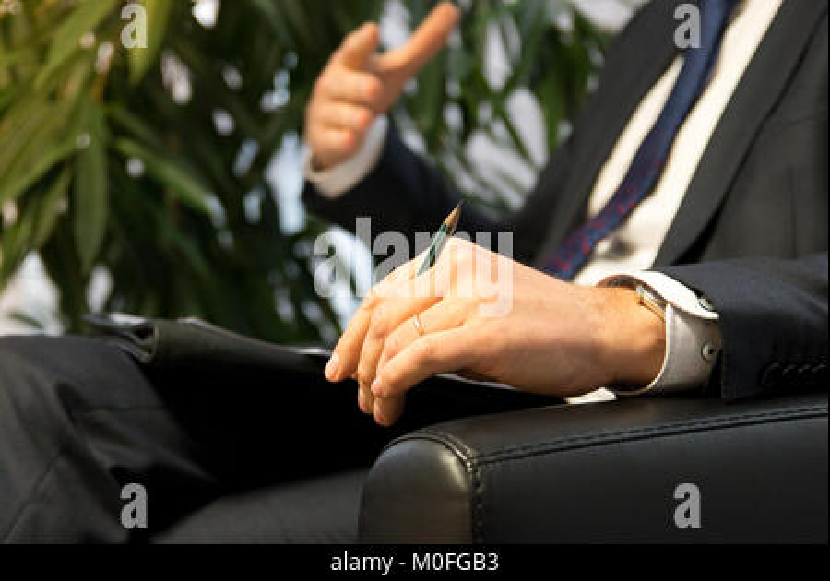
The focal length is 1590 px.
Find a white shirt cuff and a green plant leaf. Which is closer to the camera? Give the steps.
White shirt cuff: at (679, 334), depth ≈ 82.3 cm
Green plant leaf: at (91, 189), depth ≈ 142.6 cm
Depths: 82.3 < 142.6
Closer: white shirt cuff
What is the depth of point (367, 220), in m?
1.381
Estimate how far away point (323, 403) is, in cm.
103.5
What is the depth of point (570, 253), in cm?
114.8
